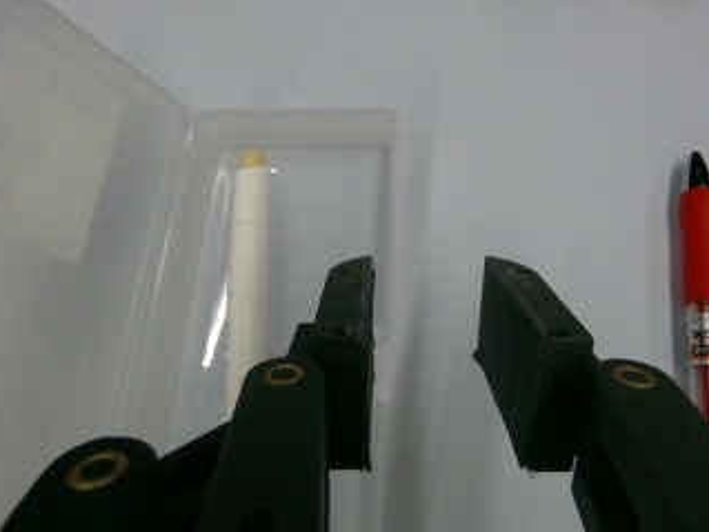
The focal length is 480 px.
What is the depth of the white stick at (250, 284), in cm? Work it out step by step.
True span ≈ 1.2 cm
Edge pixels: (230, 284), (267, 285)
Span in pixels = sqrt((267 - 230)^2 + (285 - 284)^2) = 37 px
Depth = focal length * true span / span in pixels = 480 * 1.2 / 37 = 15.6 cm
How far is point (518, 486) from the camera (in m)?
0.139
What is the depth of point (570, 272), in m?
0.159
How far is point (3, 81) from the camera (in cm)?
12.0
